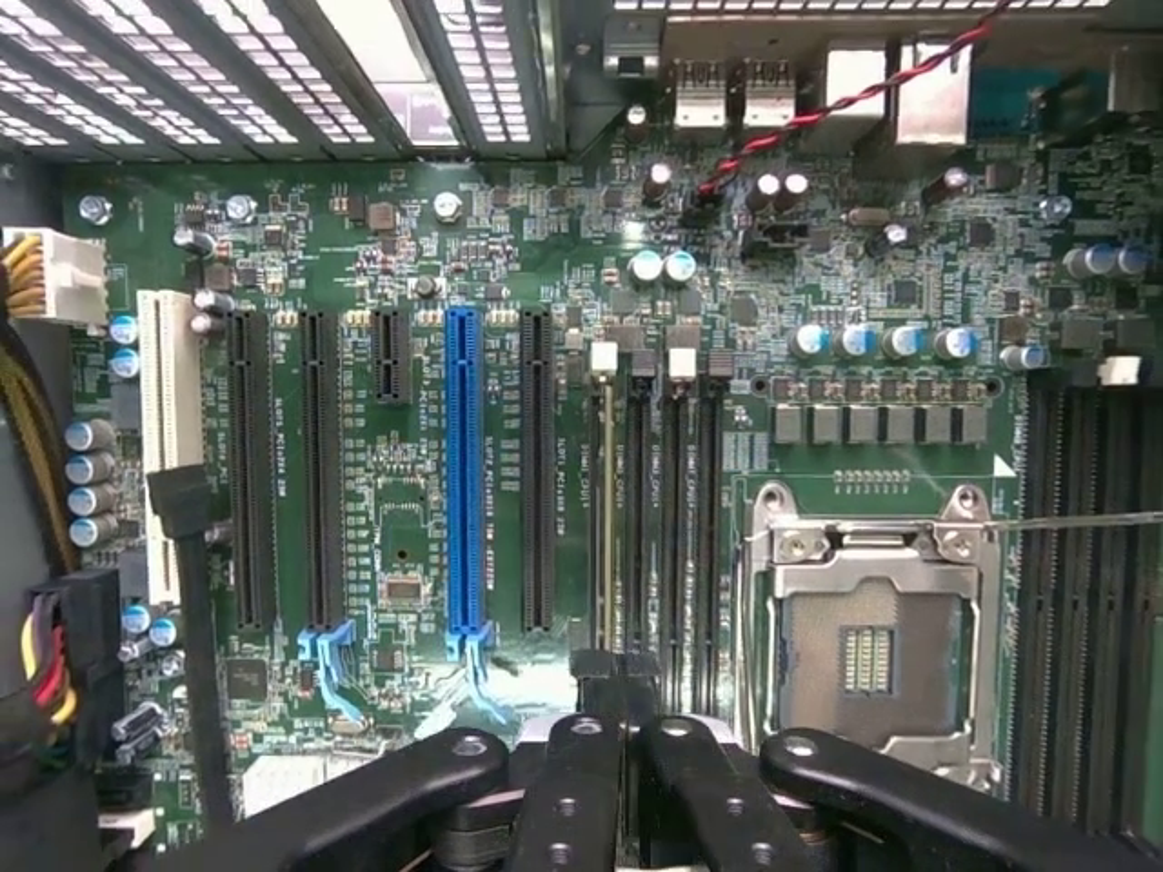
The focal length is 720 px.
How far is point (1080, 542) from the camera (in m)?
0.20
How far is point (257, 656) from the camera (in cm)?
21.1
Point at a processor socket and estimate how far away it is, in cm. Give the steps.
Location: (869, 629)
Edges: (740, 632), (998, 637)
Size in pixels = √((998 - 740)² + (637 - 632)²) = 258 px
True size ≈ 7.6 cm
Distance = focal length × true size / size in pixels = 720 × 7.6 / 258 = 21.2 cm
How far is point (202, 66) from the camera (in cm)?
14.4
